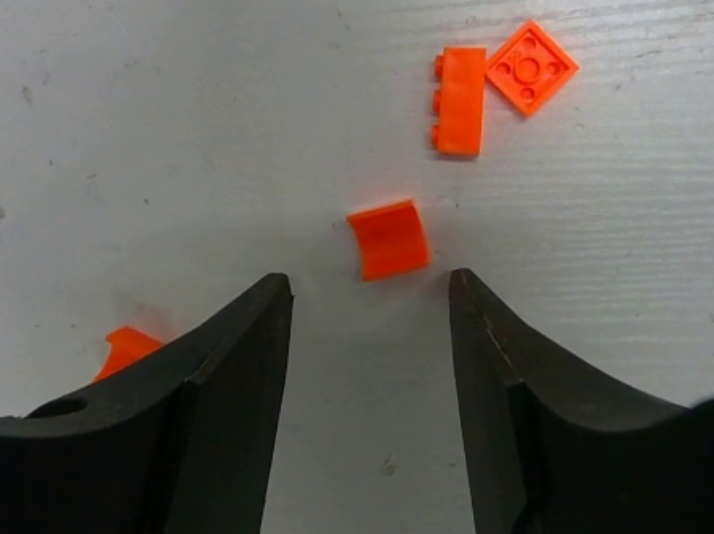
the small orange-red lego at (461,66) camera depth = 14 cm.
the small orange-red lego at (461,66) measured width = 1 cm.
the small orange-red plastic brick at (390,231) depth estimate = 15 cm.
